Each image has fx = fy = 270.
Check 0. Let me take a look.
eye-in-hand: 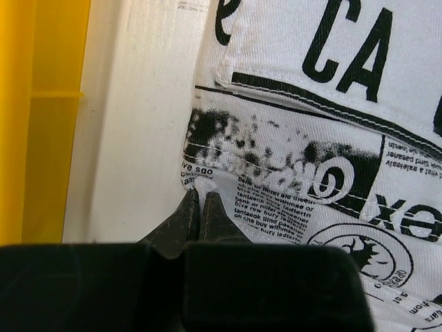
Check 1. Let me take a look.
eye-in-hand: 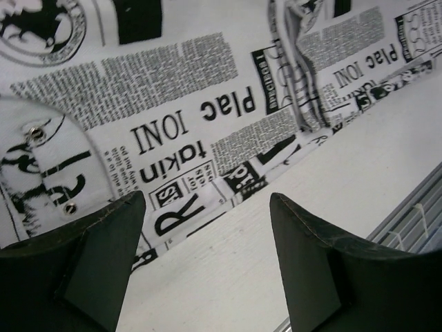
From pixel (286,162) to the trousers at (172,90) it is fourteen centimetres.
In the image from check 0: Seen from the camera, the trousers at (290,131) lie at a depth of twelve centimetres.
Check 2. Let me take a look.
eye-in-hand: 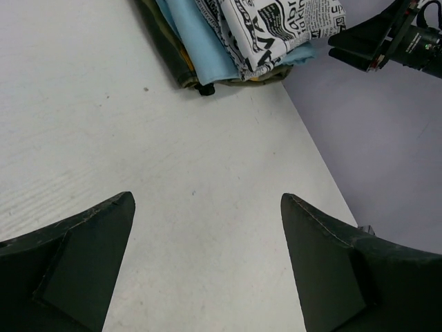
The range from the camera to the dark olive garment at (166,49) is thirty-six centimetres.
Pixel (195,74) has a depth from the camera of thirty-six centimetres.
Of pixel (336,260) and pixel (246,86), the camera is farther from pixel (246,86).
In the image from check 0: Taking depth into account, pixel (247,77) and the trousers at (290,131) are three centimetres apart.
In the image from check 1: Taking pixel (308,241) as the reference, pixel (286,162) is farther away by nineteen centimetres.
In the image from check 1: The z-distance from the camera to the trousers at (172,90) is twenty-one centimetres.
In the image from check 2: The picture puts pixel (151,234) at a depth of twenty-eight centimetres.
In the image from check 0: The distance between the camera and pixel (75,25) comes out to thirteen centimetres.
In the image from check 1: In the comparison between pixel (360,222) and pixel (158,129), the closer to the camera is pixel (158,129).
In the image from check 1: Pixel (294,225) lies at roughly ten centimetres from the camera.
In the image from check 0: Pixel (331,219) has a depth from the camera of thirteen centimetres.
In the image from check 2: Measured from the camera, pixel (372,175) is sixty-six centimetres away.
